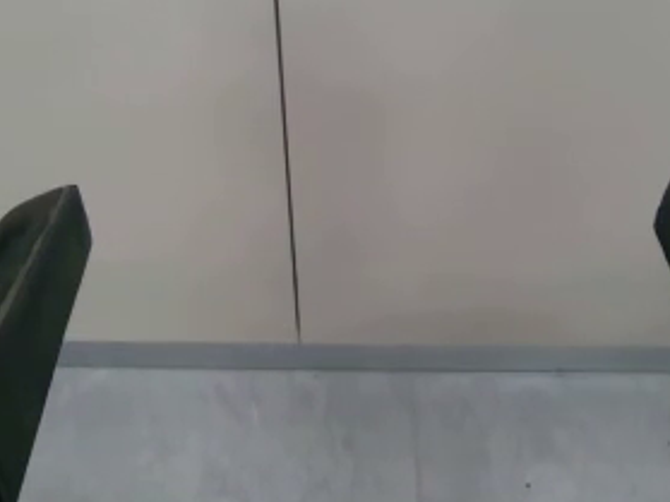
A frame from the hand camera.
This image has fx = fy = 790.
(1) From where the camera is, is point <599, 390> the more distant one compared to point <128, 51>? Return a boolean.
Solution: True
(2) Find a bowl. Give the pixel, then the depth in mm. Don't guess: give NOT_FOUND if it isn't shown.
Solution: NOT_FOUND
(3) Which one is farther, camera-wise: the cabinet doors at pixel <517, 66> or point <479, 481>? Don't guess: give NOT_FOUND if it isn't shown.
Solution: Point <479, 481>
